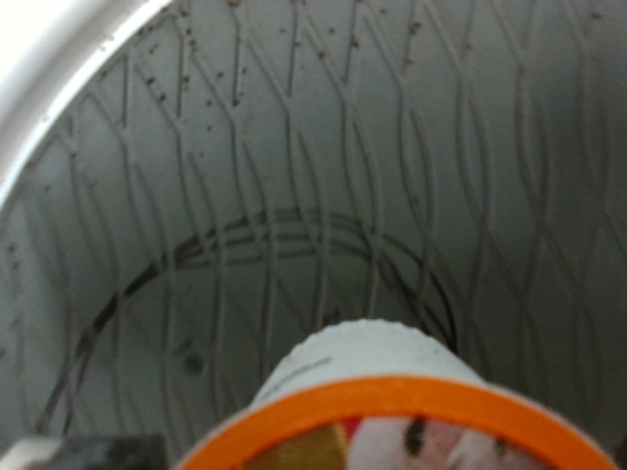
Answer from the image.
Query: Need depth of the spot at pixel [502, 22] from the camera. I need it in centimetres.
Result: The spot at pixel [502, 22] sits about 9.8 centimetres away.
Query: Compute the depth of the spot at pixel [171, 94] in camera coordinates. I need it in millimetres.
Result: That's 106 millimetres.
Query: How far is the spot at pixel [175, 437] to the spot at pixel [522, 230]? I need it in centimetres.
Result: Straight line: 7.9 centimetres.
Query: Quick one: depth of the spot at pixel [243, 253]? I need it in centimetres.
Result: 11.2 centimetres, roughly.
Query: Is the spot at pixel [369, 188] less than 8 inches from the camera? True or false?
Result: True
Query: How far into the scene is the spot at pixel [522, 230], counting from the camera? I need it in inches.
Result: 4.2 inches.
